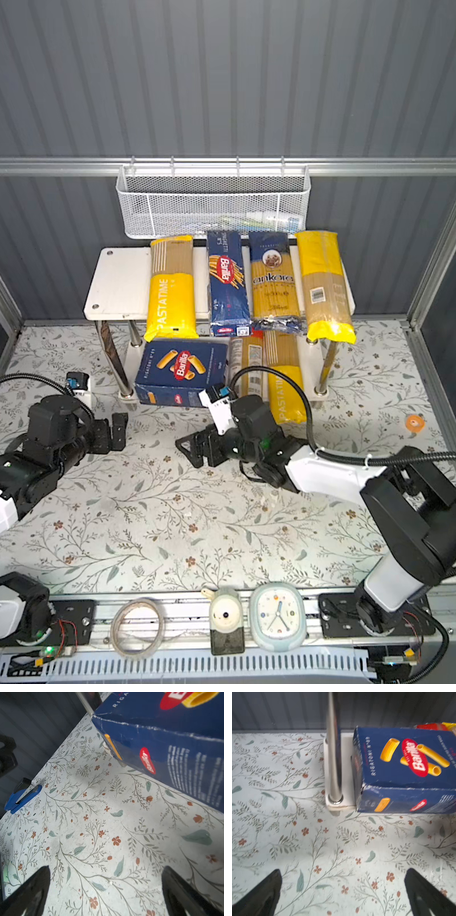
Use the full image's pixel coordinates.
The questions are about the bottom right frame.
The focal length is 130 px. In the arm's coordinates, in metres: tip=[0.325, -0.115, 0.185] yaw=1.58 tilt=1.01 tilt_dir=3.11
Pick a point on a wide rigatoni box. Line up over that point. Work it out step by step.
Wide rigatoni box: at (416, 769)
Where the gripper would land: (337, 881)
Offset right in the image ≈ 0.120 m
Offset up in the image ≈ 0.141 m
Image right, in the arm's axes = (cos(yaw), sin(yaw)) = (cos(1.58), sin(1.58)) = (-0.009, 1.000)
Image up, in the arm's axes = (-sin(yaw), cos(yaw)) = (-1.000, -0.009)
Move = offset right · image right + offset up · image up = 0.120 · (-0.009, 1.000) + 0.141 · (-1.000, -0.009) = (-0.142, 0.119) m
New position = tip + move = (0.325, -0.115) + (-0.142, 0.119) = (0.183, 0.004) m
Length of the move = √((-0.142)² + 0.119²) = 0.185 m
Lined up already (within 0.02 m)? 0.185 ≥ 0.02, so no
